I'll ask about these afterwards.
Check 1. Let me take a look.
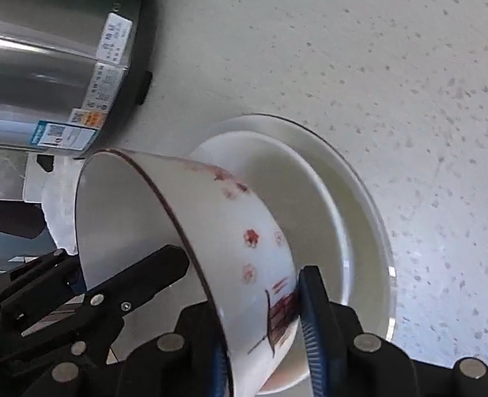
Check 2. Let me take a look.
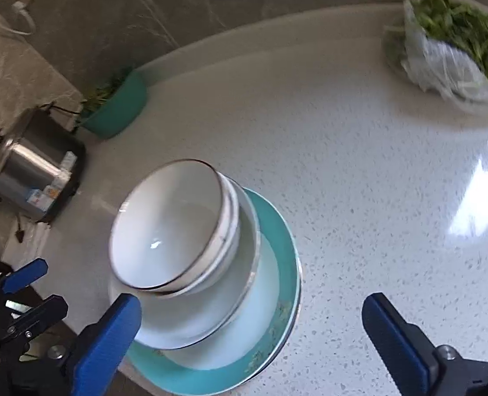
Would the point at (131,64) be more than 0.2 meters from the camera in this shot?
Yes.
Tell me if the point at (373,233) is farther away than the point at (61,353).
Yes.
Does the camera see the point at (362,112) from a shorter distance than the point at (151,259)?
No.
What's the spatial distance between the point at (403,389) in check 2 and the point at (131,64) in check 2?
0.720 meters.
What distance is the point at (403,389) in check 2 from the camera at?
0.062 meters.
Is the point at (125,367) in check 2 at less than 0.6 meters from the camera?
Yes.
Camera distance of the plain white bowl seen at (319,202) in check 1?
0.136 meters.
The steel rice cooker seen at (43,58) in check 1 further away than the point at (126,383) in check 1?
Yes.
